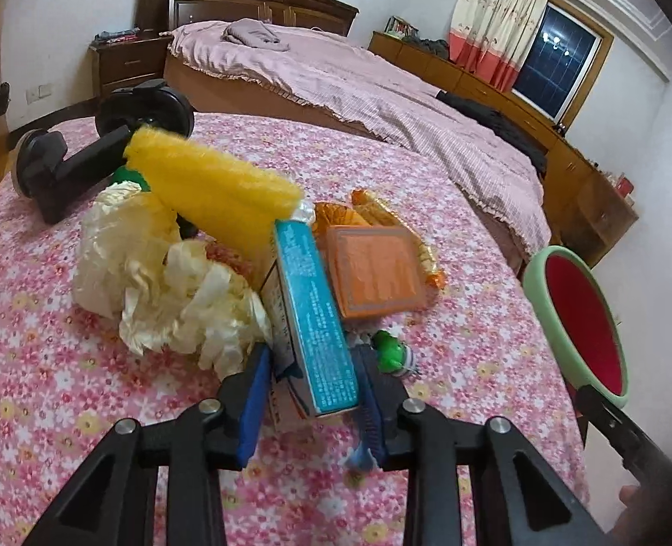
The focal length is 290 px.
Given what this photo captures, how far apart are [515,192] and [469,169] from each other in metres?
0.144

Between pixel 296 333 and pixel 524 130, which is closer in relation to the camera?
pixel 296 333

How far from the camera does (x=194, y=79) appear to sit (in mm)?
1021

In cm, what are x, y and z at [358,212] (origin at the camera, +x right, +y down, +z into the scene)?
(1.7, -4.5, 21.4)

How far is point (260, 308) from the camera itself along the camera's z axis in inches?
4.27

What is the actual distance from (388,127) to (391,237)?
2.340ft

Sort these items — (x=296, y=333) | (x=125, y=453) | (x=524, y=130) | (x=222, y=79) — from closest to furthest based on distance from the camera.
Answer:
(x=125, y=453)
(x=296, y=333)
(x=222, y=79)
(x=524, y=130)

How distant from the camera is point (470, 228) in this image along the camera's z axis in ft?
0.976

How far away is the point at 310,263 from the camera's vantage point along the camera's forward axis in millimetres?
112

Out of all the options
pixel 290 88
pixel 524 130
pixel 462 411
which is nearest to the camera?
pixel 462 411

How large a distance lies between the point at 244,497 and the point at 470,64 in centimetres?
351.1

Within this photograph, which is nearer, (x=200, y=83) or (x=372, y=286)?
(x=372, y=286)

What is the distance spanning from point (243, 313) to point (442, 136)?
31.46 inches

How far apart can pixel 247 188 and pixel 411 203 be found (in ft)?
0.716

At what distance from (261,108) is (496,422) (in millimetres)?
1076

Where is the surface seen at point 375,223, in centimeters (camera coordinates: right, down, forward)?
(2.9, -3.6, 20.8)

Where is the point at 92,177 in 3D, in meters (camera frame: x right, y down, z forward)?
(-0.181, -0.074, 0.152)

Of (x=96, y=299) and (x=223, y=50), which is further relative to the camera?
(x=223, y=50)

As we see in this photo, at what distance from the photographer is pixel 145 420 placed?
0.324ft

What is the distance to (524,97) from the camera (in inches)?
90.00

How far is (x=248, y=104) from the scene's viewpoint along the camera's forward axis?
2.987 ft

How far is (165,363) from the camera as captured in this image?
120 mm

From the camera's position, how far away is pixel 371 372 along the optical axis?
93mm
